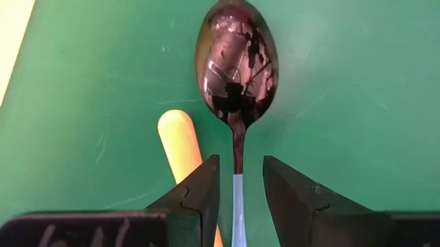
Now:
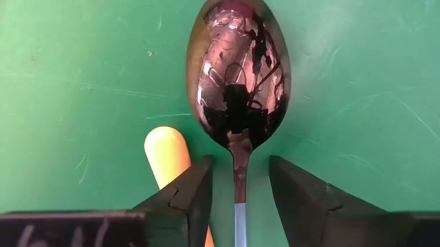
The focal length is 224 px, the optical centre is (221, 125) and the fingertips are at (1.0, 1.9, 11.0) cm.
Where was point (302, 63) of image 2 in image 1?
[288, 59]
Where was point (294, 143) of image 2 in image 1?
[282, 123]
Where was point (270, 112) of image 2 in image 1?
[261, 99]
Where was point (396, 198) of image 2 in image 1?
[366, 172]
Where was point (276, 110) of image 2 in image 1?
[266, 98]
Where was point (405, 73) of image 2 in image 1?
[371, 68]
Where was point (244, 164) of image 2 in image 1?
[242, 136]
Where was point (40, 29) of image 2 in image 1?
[71, 26]
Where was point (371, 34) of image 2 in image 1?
[342, 36]
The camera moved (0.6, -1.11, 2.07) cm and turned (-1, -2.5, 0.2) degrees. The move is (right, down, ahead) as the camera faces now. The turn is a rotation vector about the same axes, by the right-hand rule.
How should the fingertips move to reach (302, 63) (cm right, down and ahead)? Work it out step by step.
Same point in image 1: (288, 59)
Lens distortion: small
Without the rotation = (288, 59) rotated by (1, 2.5, -0.2) degrees = (299, 53)
Parallax in y = 53 - 63 = -10 px
Pixels from centre = 53 - 125 = -72 px
Depth = (focal length * move down - pixels from centre * move ahead) / parallax = (224 * (-1.11) - (-72) * 2.07) / (-10) = (-248.64 - (-149.04)) / (-10) = -99.6 / (-10) = 10.0 cm
Right of the camera = (x - centre x) * depth / focal length = (302 - 221) * 10.0 / 224 = 3.6 cm
Down from the camera = (y - centre y) * depth / focal length = (63 - 125) * 10.0 / 224 = -2.8 cm
Offset = (right, down, depth) - fingertips = (3.6, -2.8, 10.0) - (1.0, 1.9, 11.0) = (2.6, -4.7, -1.0) cm
Between the fingers? no
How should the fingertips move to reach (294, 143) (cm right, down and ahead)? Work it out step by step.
Same point in image 1: (282, 123)
Lens distortion: small
Without the rotation = (282, 123) rotated by (1, 2.5, -0.2) degrees = (293, 119)
Parallax in y = 119 - 143 = -24 px
Pixels from centre = 119 - 125 = -6 px
Depth = (focal length * move down - pixels from centre * move ahead) / parallax = (224 * (-1.11) - (-6) * 2.07) / (-24) = (-248.64 - (-12.42)) / (-24) = -236.22 / (-24) = 9.8 cm
Right of the camera = (x - centre x) * depth / focal length = (294 - 221) * 9.8 / 224 = 3.2 cm
Down from the camera = (y - centre y) * depth / focal length = (143 - 125) * 9.8 / 224 = 0.8 cm
Offset = (right, down, depth) - fingertips = (3.2, 0.8, 9.8) - (1.0, 1.9, 11.0) = (2.2, -1.1, -1.2) cm
Between the fingers? maybe
